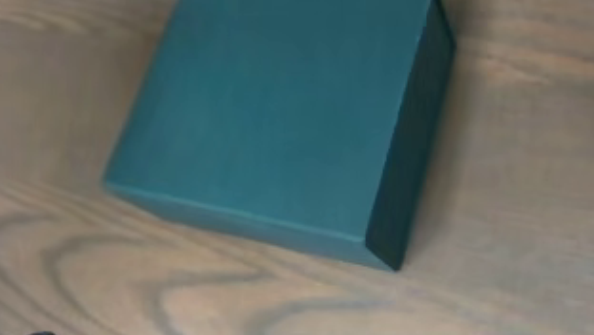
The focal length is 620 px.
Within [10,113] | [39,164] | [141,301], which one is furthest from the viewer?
[10,113]

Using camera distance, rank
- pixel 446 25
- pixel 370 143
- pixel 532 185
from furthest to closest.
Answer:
pixel 446 25 → pixel 532 185 → pixel 370 143

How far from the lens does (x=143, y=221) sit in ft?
1.714

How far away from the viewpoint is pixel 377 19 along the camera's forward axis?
15.76 inches

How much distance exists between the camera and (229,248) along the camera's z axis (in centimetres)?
48.1

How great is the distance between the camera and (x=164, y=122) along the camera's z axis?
441mm

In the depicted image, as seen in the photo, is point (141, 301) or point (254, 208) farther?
point (141, 301)

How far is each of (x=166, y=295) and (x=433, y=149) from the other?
232 millimetres

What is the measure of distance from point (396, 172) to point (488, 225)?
0.261 ft

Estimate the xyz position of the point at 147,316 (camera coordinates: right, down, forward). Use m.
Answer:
(-0.112, 0.114, 0.488)

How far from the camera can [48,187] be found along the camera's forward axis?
1.899ft

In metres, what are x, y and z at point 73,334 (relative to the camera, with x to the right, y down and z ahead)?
(-0.175, 0.132, 0.510)

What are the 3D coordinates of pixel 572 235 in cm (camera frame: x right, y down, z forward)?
(17.7, 4.4, 38.2)

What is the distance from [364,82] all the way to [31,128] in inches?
14.70

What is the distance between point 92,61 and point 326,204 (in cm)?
35.1

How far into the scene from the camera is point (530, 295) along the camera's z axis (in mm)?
380

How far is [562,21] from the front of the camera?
43.6cm

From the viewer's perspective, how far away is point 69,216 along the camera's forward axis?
55.6 cm

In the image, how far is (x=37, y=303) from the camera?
537 mm

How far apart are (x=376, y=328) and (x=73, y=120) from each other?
0.353 m

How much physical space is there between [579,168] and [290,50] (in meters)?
0.210

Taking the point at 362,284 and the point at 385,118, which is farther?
the point at 362,284

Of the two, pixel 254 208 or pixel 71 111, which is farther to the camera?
pixel 71 111
